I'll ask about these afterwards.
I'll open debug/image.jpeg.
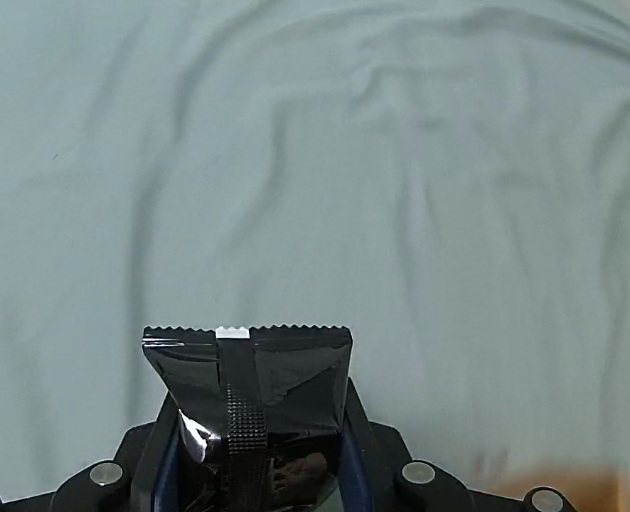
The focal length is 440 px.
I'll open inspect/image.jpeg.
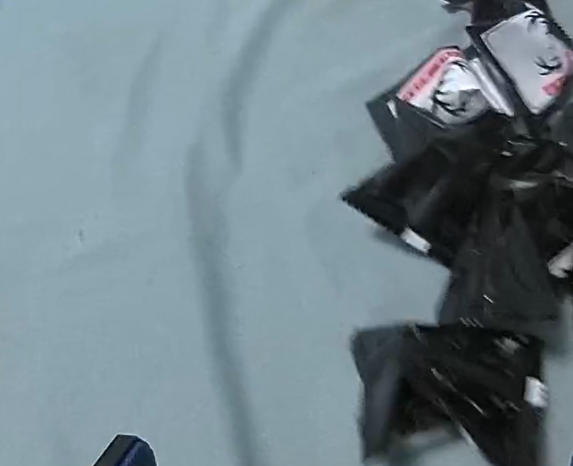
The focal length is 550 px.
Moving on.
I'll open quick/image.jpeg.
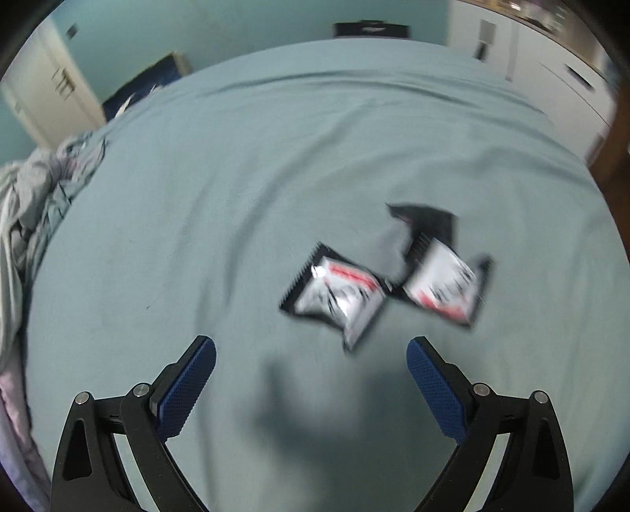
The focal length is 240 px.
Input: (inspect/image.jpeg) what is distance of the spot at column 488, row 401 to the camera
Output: approx. 6.1 inches
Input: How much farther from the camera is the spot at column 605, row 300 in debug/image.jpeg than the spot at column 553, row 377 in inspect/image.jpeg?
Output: 3.6 inches
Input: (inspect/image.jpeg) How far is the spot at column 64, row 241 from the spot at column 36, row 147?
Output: approx. 4.0 inches
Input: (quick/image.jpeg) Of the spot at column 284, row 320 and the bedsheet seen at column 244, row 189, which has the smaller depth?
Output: the spot at column 284, row 320
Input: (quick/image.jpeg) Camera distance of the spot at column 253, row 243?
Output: approx. 7.6 inches
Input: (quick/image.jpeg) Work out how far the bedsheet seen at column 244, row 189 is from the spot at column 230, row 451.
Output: approx. 8.8 inches
